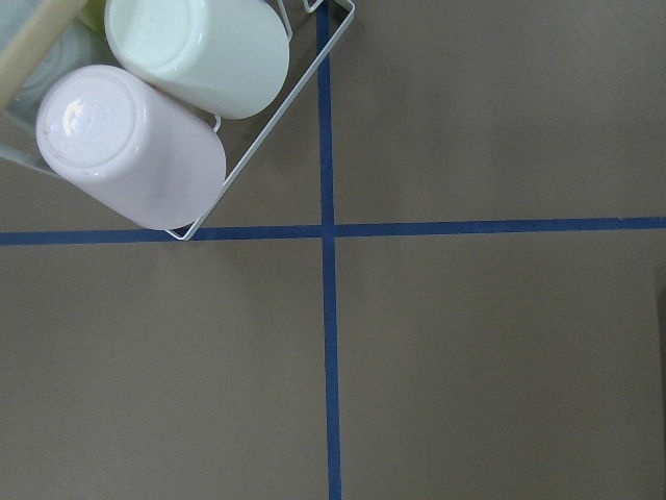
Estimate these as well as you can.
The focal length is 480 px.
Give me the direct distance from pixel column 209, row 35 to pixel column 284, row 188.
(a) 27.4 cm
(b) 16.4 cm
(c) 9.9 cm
(b) 16.4 cm
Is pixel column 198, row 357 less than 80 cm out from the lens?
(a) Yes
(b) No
(a) Yes
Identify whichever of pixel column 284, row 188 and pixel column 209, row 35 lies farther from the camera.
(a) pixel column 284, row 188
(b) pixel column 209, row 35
(a) pixel column 284, row 188
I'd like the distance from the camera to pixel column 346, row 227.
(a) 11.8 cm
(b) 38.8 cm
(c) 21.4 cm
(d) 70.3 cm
(b) 38.8 cm
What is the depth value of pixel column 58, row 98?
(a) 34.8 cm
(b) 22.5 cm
(b) 22.5 cm
